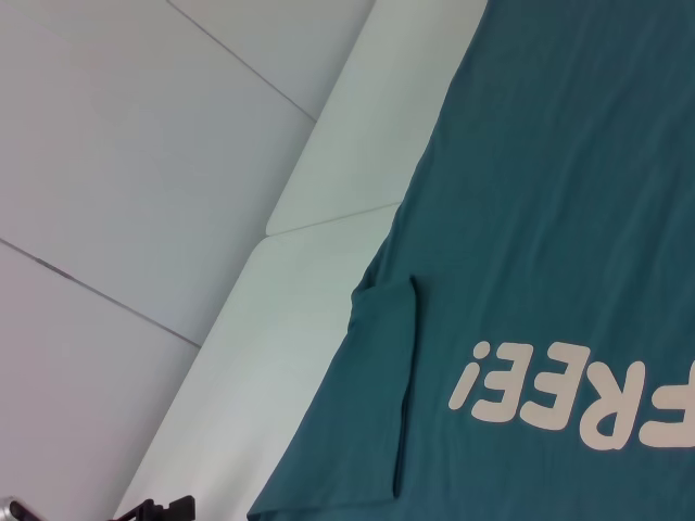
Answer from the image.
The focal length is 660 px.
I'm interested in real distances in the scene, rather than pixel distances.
distance point (175, 446) to point (352, 485): 14 in
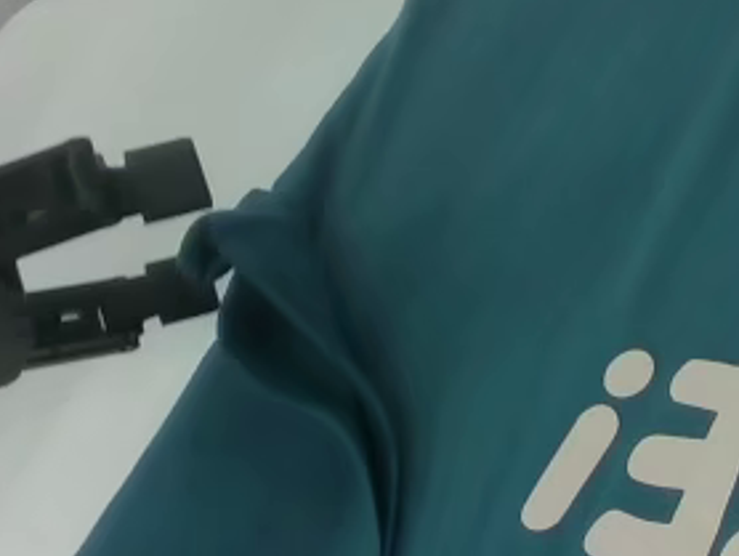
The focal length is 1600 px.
distance point (354, 216) to point (256, 110): 4 in
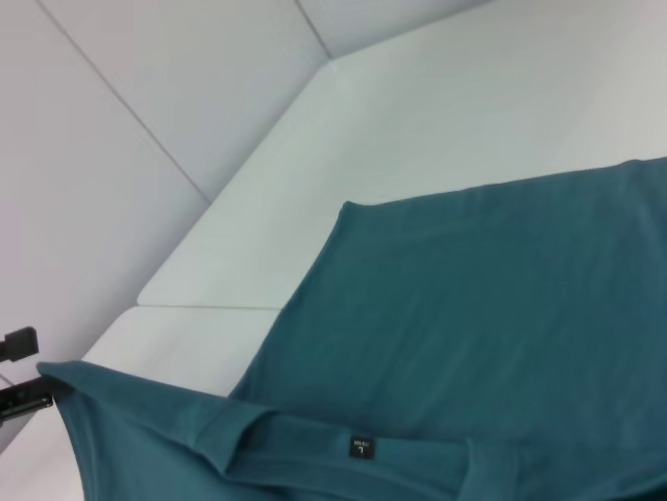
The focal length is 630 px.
distance point (275, 255) to point (174, 104): 14 in
